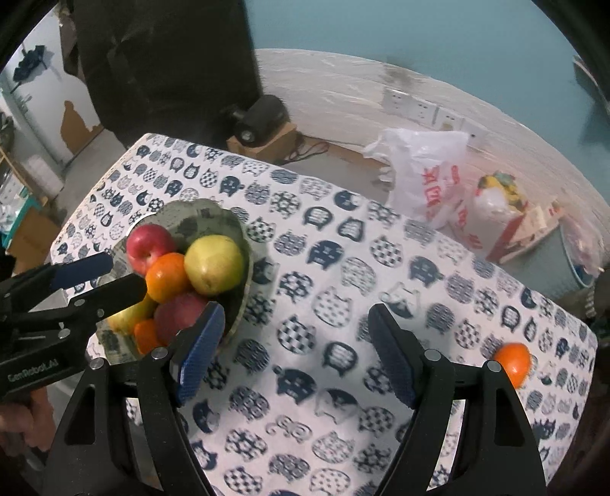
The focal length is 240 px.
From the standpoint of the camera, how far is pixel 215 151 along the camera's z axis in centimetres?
37.9

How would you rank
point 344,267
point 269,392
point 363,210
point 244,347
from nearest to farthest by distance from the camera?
point 269,392 < point 244,347 < point 344,267 < point 363,210

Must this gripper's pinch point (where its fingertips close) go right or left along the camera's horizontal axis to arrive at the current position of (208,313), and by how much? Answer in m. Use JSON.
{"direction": "left", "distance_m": 0.042}

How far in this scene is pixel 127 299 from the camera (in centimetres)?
11.1

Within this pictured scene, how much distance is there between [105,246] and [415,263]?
20.34 inches

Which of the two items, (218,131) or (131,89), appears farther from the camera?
(218,131)

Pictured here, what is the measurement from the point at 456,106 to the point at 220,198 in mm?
669

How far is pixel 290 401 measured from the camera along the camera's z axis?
195 mm

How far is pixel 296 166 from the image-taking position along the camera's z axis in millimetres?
888

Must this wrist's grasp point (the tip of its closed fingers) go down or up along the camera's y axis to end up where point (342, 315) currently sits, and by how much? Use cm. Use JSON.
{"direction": "down", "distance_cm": 3.4}

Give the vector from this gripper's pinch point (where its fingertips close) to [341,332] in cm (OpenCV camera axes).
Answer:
(4.6, 5.1, 9.7)

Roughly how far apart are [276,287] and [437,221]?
626 mm

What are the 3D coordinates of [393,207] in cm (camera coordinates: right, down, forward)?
(29.8, -12.0, 66.4)

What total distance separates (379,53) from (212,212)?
63.7cm

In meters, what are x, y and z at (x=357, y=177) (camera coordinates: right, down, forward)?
(0.230, -0.259, 0.826)

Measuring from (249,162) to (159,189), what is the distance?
7.66 inches

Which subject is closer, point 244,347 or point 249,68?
point 244,347

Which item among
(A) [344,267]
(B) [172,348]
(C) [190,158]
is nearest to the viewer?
(B) [172,348]

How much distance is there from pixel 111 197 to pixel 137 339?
371mm

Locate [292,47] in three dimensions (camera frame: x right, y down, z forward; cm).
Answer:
(-0.6, -67.6, 58.7)

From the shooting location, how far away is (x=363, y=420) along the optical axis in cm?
18.8

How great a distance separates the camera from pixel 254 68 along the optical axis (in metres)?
0.711

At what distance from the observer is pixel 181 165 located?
39.9cm

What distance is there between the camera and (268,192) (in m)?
0.322

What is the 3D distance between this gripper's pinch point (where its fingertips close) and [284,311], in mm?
110

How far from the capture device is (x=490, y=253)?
0.494 meters

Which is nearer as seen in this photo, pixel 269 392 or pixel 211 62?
pixel 269 392
